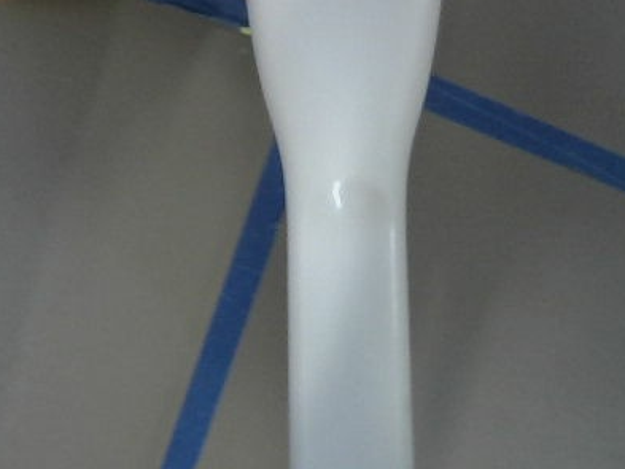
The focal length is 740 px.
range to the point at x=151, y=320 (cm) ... 20.2
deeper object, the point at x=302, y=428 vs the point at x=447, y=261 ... point at x=447, y=261
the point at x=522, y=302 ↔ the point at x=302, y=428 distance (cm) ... 11.1
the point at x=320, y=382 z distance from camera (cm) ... 13.9
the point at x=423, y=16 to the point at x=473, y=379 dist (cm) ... 12.3
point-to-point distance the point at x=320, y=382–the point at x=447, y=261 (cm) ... 9.1
